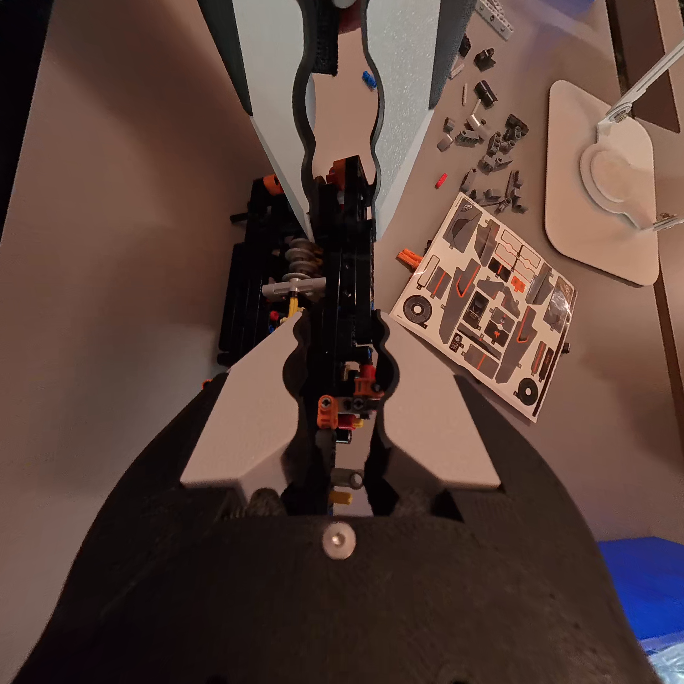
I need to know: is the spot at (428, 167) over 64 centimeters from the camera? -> No.
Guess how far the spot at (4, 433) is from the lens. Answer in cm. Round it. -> About 15 centimeters.
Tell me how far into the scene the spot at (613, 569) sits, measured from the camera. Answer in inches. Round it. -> About 8 inches.
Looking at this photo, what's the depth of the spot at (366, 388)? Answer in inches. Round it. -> About 5 inches.
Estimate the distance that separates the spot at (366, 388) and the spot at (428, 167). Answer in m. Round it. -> About 0.24 meters.
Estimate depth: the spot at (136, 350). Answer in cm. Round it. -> About 18 centimeters.
